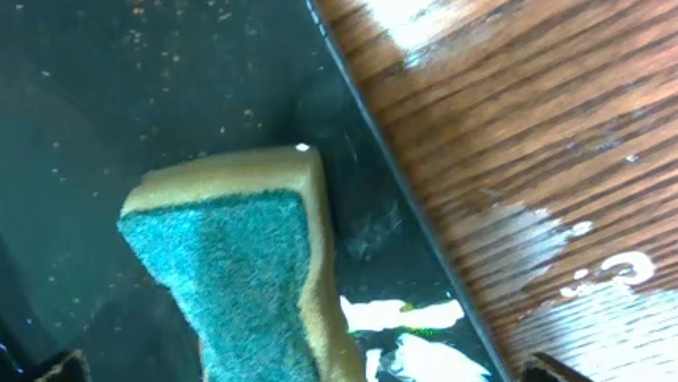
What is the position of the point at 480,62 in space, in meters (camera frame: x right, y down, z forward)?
(0.036, -0.033, 0.136)

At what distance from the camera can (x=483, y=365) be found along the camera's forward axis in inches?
6.52

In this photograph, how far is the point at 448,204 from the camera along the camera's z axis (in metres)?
0.150

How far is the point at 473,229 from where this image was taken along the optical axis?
0.498 feet

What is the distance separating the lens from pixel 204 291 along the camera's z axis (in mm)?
139

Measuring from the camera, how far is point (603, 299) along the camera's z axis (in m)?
0.153

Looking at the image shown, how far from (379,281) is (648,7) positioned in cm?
10.0

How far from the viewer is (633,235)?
14.5 centimetres

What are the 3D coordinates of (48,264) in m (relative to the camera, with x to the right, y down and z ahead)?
(-0.106, 0.027, 0.178)

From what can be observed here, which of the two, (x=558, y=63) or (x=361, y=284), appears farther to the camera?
(x=361, y=284)

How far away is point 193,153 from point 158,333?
0.235 feet

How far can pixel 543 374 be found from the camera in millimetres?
88

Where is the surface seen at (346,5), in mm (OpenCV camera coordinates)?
(2, -49, 136)

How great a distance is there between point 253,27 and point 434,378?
0.123 meters

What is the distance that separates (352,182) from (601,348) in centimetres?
9.0

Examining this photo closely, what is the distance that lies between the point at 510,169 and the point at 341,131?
1.87 inches

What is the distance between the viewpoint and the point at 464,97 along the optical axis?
13.9 centimetres

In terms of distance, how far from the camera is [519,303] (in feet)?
0.518
